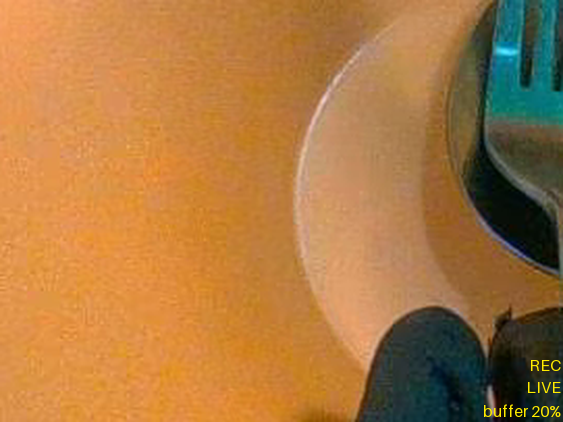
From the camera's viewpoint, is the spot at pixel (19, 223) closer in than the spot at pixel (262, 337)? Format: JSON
{"answer": true}
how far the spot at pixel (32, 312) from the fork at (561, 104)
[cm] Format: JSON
{"answer_cm": 9.3}
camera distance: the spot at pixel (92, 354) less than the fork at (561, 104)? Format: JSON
{"answer": true}
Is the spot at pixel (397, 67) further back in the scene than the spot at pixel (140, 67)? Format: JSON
{"answer": true}
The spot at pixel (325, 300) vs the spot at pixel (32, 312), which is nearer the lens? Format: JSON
{"answer": "spot at pixel (32, 312)"}
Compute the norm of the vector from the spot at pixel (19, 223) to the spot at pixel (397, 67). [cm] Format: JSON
{"answer_cm": 7.4}
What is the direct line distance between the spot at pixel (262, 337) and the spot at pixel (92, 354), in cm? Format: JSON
{"answer_cm": 3.0}
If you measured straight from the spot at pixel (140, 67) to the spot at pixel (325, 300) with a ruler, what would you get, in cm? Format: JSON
{"answer_cm": 4.7}
